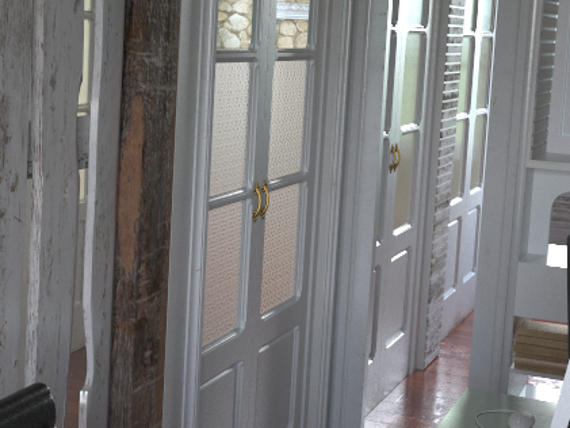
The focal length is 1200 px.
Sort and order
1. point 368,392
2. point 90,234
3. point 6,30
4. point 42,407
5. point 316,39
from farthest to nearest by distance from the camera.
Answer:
point 368,392, point 316,39, point 90,234, point 6,30, point 42,407

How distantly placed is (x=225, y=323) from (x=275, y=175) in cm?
54

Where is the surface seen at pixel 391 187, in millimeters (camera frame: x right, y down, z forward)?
(452, -113, 5120)

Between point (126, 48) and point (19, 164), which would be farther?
point (126, 48)

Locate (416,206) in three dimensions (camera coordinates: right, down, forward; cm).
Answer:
(60, -4, 557)

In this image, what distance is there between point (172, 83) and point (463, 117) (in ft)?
12.0

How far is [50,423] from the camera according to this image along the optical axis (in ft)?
6.32

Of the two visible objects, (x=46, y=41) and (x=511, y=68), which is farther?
(x=511, y=68)

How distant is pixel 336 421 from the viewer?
4.42 meters

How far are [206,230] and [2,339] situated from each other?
0.85 metres

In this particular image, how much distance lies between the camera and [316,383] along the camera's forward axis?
4.29 m

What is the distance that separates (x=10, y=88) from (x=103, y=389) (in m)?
0.84

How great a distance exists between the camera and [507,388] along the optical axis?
13.8ft

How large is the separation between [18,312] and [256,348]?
144cm

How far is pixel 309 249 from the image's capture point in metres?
4.17

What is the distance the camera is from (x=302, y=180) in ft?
13.3

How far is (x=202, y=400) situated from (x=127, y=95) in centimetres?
105

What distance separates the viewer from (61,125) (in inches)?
98.9

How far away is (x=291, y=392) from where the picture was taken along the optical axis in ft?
13.7

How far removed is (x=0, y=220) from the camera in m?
2.33

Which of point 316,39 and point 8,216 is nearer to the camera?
point 8,216

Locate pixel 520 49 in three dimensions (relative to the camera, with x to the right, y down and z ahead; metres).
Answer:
(0.78, -0.55, 4.02)

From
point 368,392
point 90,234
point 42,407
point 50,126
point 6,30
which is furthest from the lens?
point 368,392
